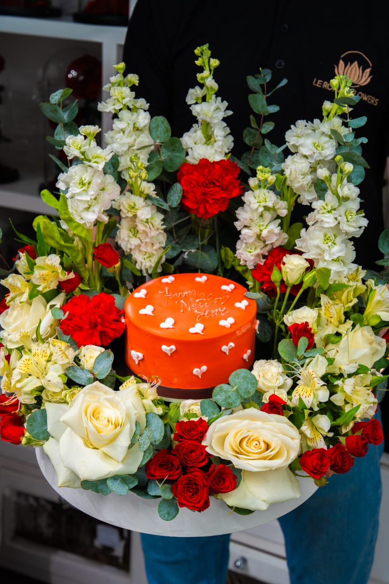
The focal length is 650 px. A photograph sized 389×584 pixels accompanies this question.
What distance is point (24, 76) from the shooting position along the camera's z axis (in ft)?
6.46

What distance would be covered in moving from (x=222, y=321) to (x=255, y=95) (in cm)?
32

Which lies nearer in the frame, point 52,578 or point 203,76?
point 203,76

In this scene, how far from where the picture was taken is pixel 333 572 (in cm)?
105

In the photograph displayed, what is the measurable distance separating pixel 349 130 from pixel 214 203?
0.19m

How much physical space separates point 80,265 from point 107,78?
0.82 metres

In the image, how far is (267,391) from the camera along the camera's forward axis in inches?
27.6

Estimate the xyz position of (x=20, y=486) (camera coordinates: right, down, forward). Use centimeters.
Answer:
(-51, 57, 190)

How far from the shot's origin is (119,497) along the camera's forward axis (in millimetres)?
674

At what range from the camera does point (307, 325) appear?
0.73 m

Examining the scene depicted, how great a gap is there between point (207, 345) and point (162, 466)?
0.15 metres

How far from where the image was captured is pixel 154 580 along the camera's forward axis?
40.5 inches

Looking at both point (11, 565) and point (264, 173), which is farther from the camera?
point (11, 565)

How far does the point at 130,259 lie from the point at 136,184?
12cm

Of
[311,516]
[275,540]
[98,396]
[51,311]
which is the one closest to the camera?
[98,396]

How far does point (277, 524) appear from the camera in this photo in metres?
1.65

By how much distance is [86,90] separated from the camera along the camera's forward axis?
1640 mm

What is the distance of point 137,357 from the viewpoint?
0.76 m

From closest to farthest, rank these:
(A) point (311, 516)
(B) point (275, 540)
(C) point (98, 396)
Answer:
(C) point (98, 396) < (A) point (311, 516) < (B) point (275, 540)

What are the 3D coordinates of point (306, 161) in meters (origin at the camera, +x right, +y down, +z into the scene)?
(0.13, -0.16, 0.78)

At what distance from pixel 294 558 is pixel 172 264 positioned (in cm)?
54

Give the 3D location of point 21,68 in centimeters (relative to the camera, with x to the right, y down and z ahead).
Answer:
(-52, -67, 197)

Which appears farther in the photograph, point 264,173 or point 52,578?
point 52,578
